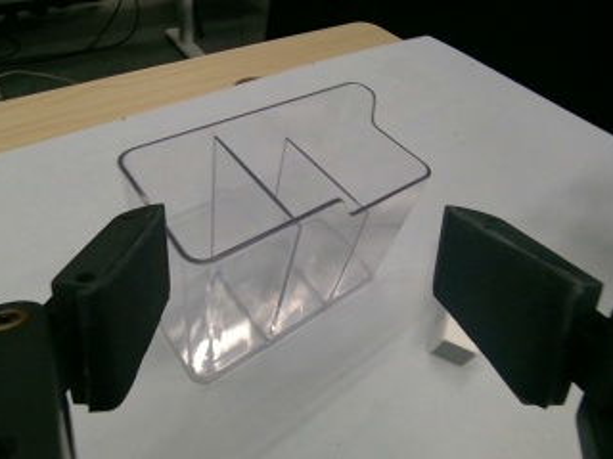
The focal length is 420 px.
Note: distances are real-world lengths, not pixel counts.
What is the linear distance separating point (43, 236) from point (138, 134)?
11.1cm

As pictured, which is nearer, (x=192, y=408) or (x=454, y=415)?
(x=192, y=408)

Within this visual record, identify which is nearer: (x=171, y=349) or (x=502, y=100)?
(x=171, y=349)

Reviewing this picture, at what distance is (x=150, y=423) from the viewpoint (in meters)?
0.182

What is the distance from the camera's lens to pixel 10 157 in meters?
0.272

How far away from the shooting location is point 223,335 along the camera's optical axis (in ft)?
0.568

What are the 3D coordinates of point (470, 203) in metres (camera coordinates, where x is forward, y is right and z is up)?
(0.326, 0.123, 0.020)

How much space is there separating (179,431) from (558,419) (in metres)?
0.190

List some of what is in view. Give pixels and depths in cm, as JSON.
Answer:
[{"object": "white tube", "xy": [451, 343], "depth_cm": 21.9}]

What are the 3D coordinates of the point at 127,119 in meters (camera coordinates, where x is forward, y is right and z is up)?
(0.321, -0.143, 0.088)

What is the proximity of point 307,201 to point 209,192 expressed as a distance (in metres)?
0.048

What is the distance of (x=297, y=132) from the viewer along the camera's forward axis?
21.0cm

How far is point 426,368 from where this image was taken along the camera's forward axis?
0.227m

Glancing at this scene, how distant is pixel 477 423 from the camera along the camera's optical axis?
21.2 cm

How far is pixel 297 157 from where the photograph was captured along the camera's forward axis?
20.4 cm

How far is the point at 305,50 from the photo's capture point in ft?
1.609

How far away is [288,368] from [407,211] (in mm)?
99
